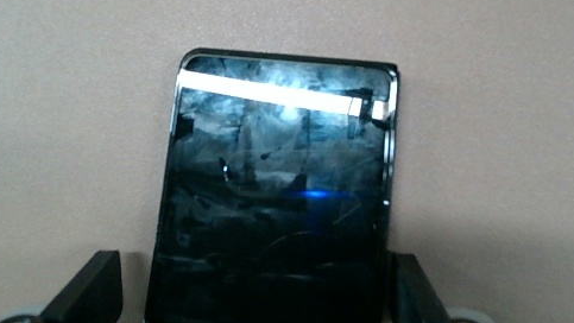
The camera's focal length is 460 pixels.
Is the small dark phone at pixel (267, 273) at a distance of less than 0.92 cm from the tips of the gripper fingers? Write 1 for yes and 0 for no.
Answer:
0
